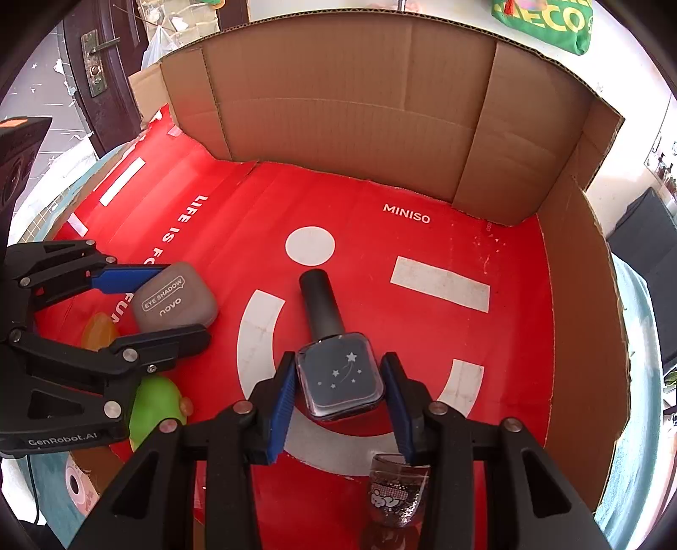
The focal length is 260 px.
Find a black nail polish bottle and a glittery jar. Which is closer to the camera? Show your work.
Black nail polish bottle: pixel (339, 377), depth ≈ 10.3 cm
Glittery jar: pixel (398, 485), depth ≈ 7.6 cm
Comparison: 7.6 < 10.3
Answer: glittery jar
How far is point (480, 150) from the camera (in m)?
0.133
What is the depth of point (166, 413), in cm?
8.9
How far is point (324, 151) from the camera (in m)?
0.185
